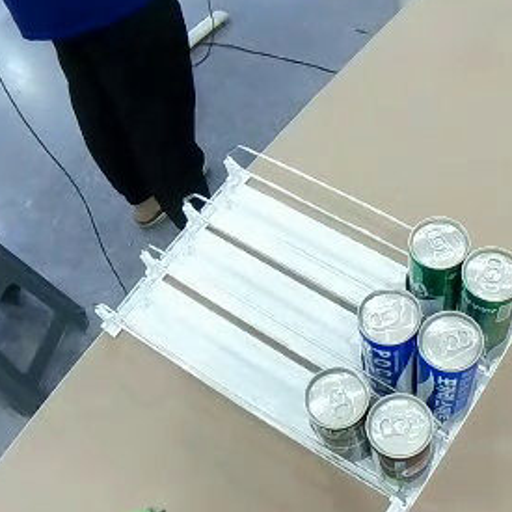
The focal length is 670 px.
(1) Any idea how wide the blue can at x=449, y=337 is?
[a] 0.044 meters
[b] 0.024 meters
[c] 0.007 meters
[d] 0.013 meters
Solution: a
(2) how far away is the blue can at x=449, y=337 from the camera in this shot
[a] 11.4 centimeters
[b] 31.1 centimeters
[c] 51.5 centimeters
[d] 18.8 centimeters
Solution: c
